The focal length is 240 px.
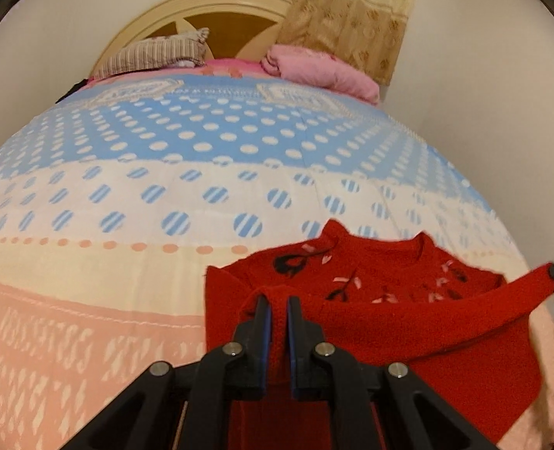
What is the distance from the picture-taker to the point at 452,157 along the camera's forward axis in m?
1.367

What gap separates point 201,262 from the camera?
199 mm

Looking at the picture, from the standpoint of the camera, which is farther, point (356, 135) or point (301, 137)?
point (356, 135)

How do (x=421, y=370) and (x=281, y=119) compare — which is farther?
(x=281, y=119)

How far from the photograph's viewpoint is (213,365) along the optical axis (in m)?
0.060

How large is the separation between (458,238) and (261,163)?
34.5 centimetres

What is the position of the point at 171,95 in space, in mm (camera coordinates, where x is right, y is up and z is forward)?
(-293, 371, 550)

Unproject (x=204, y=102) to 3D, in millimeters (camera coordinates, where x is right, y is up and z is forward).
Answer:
(-179, 310, 518)

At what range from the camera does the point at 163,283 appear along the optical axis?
17.6 centimetres

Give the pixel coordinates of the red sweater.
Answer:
[421, 326]

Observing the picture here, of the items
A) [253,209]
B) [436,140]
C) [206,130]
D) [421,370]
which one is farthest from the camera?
[436,140]

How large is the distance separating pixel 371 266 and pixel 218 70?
1071mm

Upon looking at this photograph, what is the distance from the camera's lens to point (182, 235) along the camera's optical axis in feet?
0.702

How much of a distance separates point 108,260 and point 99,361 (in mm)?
93

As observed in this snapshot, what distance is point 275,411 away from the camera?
0.108 m

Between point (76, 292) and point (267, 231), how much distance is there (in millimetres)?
195

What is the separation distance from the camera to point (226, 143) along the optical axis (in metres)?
0.366

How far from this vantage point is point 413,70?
4.302 ft

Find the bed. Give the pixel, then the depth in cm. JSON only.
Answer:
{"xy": [130, 218], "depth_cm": 21.4}
